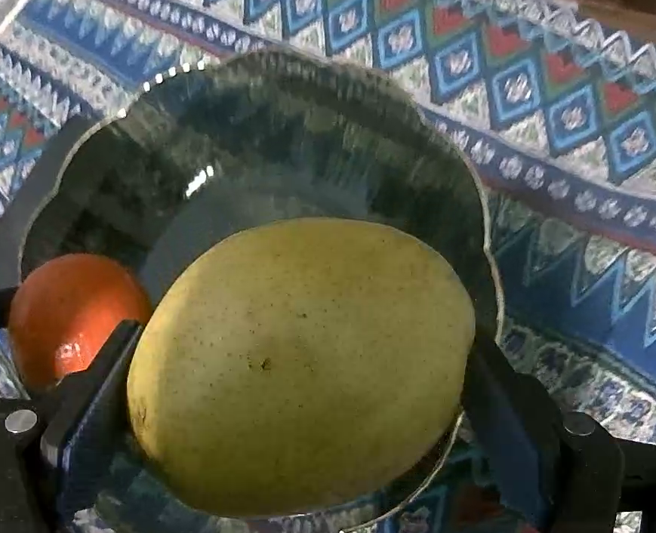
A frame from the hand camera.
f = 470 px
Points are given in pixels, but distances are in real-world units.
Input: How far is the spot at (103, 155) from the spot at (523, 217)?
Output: 23.9 cm
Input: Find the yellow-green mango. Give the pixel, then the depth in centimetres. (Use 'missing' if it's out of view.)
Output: (300, 368), 8.5 cm
